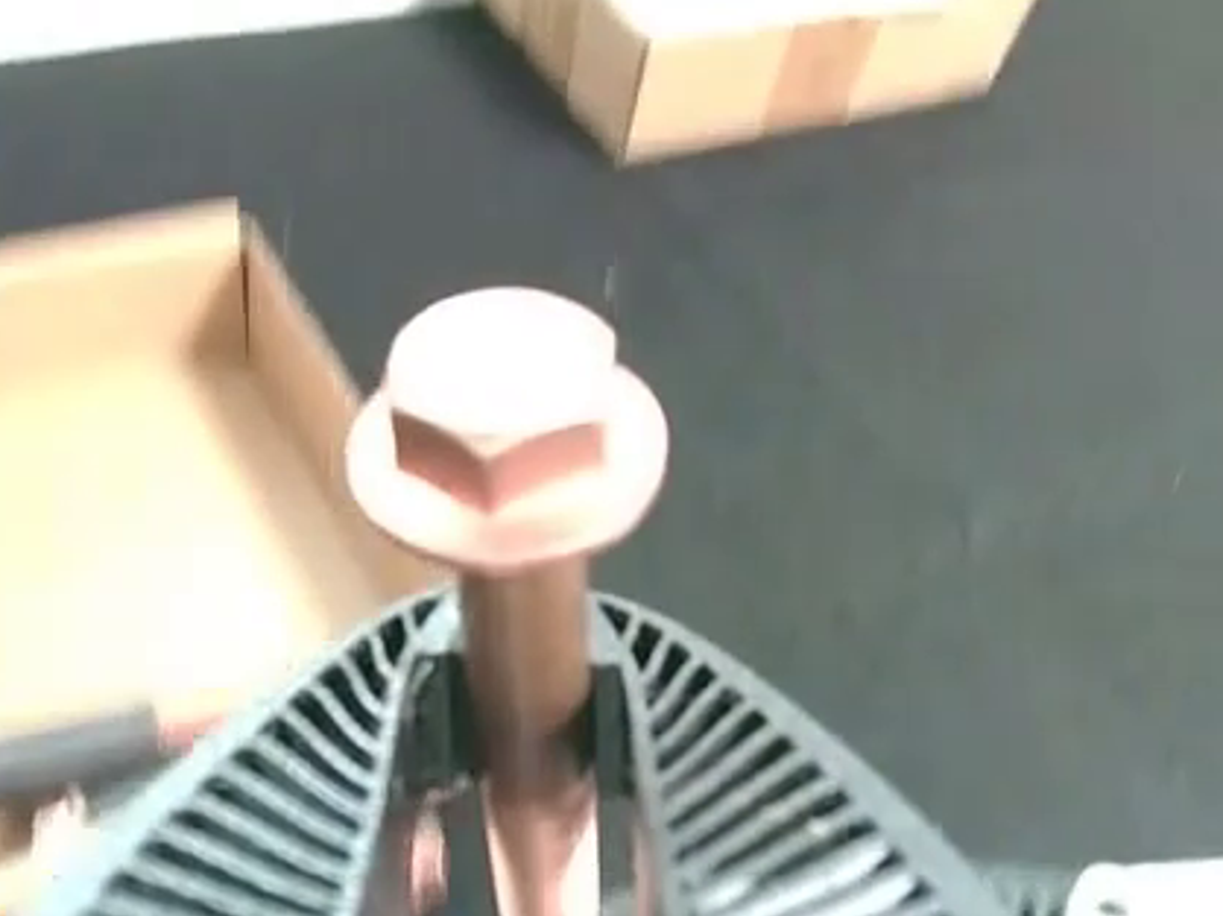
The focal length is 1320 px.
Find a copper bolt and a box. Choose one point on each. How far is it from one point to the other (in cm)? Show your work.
Copper bolt: at (507, 449), depth ≈ 9.3 cm
Box: at (697, 48), depth ≈ 51.8 cm
Difference across the image ≈ 14.4 cm
Depth difference = 51.8 - 9.3 = 42.5 cm
Total distance = √(difference across the image² + depth difference²) = √(14.4² + 42.5²) = 44.9 cm
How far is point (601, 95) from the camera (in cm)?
52.0
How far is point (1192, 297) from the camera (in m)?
0.483
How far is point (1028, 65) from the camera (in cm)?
61.3
